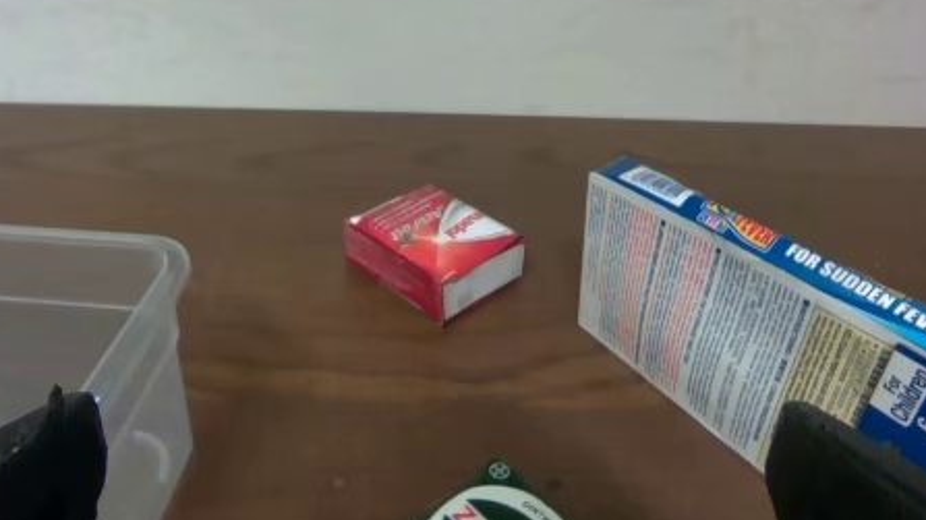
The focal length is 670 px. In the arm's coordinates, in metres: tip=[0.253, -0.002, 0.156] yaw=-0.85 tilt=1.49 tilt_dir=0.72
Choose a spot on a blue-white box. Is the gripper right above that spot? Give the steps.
Blue-white box: at (773, 328)
Where the gripper would land: below the image
Gap right in the image ≈ 0.129 m
Gap up in the image ≈ 0.138 m
Image right, in the arm's axes = (cos(yaw), sin(yaw)) = (cos(-0.85), sin(-0.85)) = (0.660, -0.751)
Image up, in the arm's axes = (-sin(yaw), cos(yaw)) = (0.751, 0.660)
Move = gap right × image right + gap up × image up = 0.129 × (0.660, -0.751) + 0.138 × (0.751, 0.660) = (0.189, -0.006) m
Target = tip + move = (0.253, -0.002) + (0.189, -0.006) = (0.442, -0.008) m
Distance to move = √(0.189² + (-0.006)²) = 0.189 m
Lined up (within 0.02 m)? 0.189 ≥ 0.02, so no
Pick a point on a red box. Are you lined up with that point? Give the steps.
Red box: at (436, 247)
Where the gripper would land: below the image
Gap right in the image ≈ -0.002 m
Gap up in the image ≈ 0.249 m
Image right, in the arm's axes = (cos(yaw), sin(yaw)) = (cos(-0.85), sin(-0.85)) = (0.660, -0.751)
Image up, in the arm's axes = (-sin(yaw), cos(yaw)) = (0.751, 0.660)
Move = gap right × image right + gap up × image up = -0.002 × (0.660, -0.751) + 0.249 × (0.751, 0.660) = (0.186, 0.166) m
Target = tip + move = (0.253, -0.002) + (0.186, 0.166) = (0.439, 0.164) m
Distance to move = √(0.186² + 0.166²) = 0.249 m
Lined up (within 0.02 m)? 0.249 ≥ 0.02, so no
